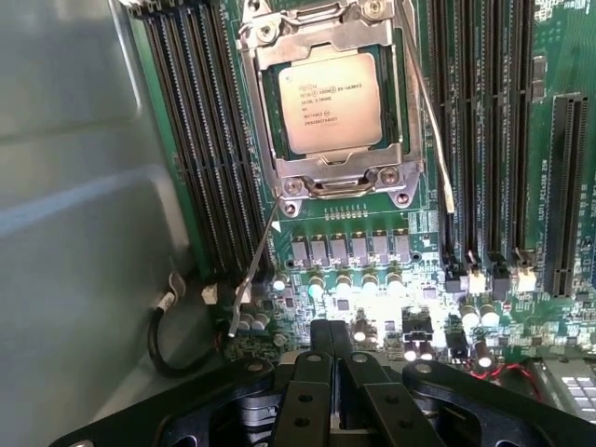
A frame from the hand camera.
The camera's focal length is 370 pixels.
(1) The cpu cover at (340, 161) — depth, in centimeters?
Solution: 16.9 cm
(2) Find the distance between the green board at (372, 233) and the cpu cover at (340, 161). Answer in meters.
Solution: 0.040 m
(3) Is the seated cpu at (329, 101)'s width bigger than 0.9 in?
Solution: yes
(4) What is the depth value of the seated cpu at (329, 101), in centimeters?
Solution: 15.9 cm
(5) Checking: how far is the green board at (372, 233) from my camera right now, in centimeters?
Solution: 18.2 cm
